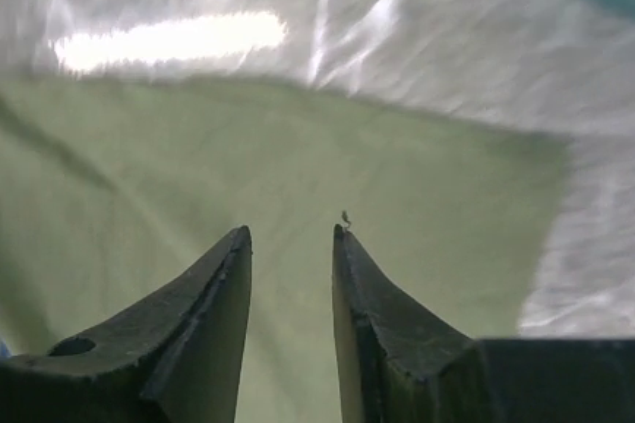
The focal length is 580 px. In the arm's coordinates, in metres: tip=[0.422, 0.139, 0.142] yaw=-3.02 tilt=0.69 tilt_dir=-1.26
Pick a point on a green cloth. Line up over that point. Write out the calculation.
Green cloth: pixel (79, 195)
Going straight down, the gripper lands at: (344, 158)
Error right in the image ≈ -0.137 m
Error up in the image ≈ -0.023 m
Image right, in the arm's axes = (cos(yaw), sin(yaw)) = (cos(-3.02), sin(-3.02)) = (-0.993, -0.121)
Image up, in the arm's axes = (-sin(yaw), cos(yaw)) = (0.121, -0.993)
Move = error right × image right + error up × image up = -0.137 × (-0.993, -0.121) + (-0.023) × (0.121, -0.993) = (0.133, 0.039) m
Target = tip + move = (0.422, 0.139) + (0.133, 0.039) = (0.555, 0.178) m
Length of the move = √(0.133² + 0.039²) = 0.139 m
Lined up before moving (within 0.02 m)? 0.139 ≥ 0.02, so no
